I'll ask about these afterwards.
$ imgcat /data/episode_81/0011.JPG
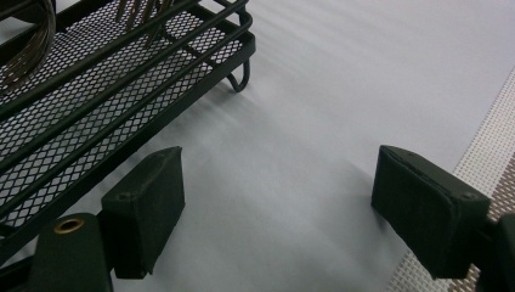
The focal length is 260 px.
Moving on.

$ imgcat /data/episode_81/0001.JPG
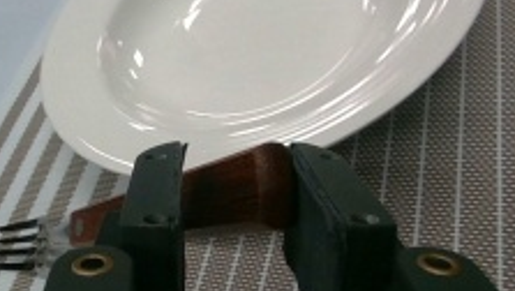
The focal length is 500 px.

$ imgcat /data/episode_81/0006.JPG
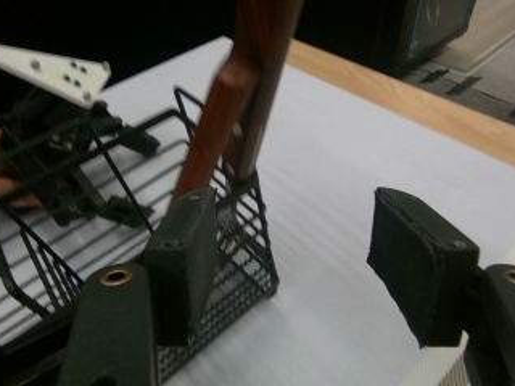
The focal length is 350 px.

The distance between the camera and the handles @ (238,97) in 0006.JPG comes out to eleven centimetres.
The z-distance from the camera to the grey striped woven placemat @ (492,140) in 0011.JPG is eleven centimetres.
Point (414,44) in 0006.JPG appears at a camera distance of one hundred fifty-two centimetres.
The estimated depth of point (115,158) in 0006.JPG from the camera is thirty-eight centimetres.
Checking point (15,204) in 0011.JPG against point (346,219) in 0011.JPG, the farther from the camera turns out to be point (346,219) in 0011.JPG.
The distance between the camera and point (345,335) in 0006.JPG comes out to twenty-three centimetres.
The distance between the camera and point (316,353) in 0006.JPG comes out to twenty-two centimetres.
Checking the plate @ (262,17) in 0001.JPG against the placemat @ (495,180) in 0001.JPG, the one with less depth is the placemat.
